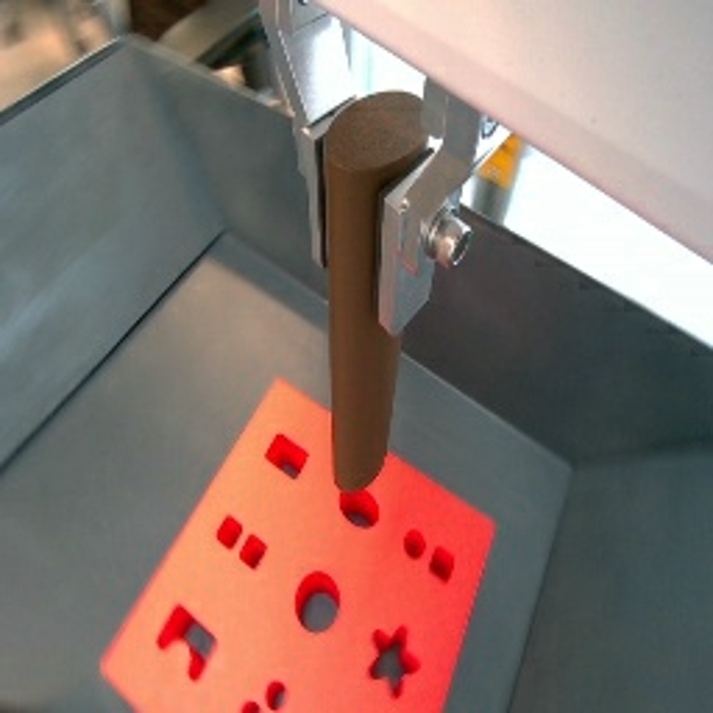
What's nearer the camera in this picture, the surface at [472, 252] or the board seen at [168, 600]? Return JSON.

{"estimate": "board seen at [168, 600]"}

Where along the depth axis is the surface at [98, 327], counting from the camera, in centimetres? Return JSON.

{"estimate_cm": 49.7}

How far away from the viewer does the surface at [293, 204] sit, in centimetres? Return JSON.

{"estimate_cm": 51.4}

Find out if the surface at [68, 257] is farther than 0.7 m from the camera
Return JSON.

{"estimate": false}

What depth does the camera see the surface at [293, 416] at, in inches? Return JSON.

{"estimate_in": 16.5}

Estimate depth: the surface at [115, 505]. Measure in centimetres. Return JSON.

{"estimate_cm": 42.6}

